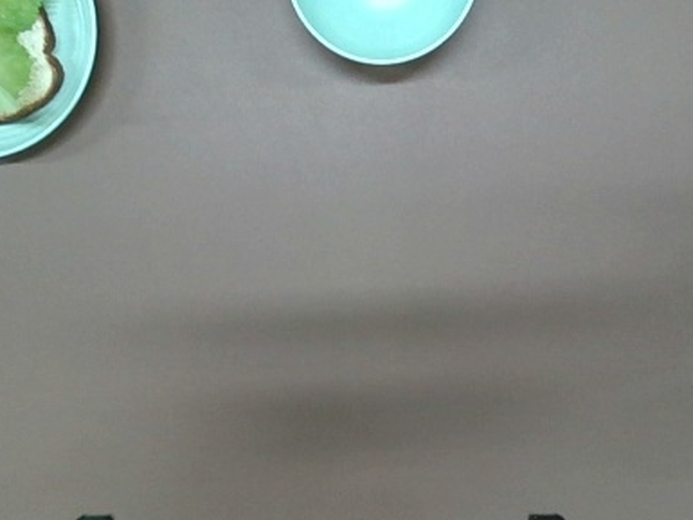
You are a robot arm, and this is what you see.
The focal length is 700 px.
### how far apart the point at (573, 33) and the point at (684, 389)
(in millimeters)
Estimated: 305 millimeters.

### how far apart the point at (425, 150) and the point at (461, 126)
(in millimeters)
Estimated: 33 millimeters.

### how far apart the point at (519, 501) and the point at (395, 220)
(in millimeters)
Estimated: 262 millimeters.

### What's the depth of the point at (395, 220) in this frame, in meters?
0.558 meters, roughly.

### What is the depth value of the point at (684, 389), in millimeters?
About 570 millimeters from the camera.

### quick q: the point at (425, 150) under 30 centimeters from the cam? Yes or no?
No.

